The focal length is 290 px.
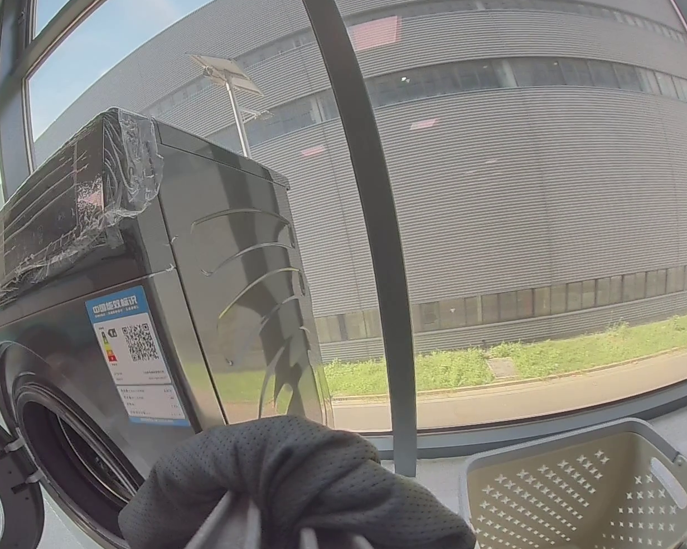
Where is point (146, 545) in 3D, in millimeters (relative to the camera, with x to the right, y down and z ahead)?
(-61, 90, 55)

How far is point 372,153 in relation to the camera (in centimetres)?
62.7

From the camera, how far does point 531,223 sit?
70.9cm

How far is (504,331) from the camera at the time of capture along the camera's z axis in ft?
2.55

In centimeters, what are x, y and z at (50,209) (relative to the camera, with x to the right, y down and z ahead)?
(-21.7, -6.1, 15.0)

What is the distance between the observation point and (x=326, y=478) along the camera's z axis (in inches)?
2.56

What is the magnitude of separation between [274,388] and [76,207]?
26.7cm

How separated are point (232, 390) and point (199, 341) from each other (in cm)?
5.9

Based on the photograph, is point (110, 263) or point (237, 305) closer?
point (110, 263)

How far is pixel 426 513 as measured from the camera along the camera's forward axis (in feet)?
0.21

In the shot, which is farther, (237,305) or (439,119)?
(439,119)

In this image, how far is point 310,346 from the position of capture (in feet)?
1.62

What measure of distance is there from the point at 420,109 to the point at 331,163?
257 mm

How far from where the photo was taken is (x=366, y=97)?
606 mm

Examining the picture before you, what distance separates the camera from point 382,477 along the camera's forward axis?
0.223 ft

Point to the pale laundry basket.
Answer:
[582,503]

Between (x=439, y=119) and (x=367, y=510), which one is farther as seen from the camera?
(x=439, y=119)

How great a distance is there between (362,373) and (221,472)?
2.688ft
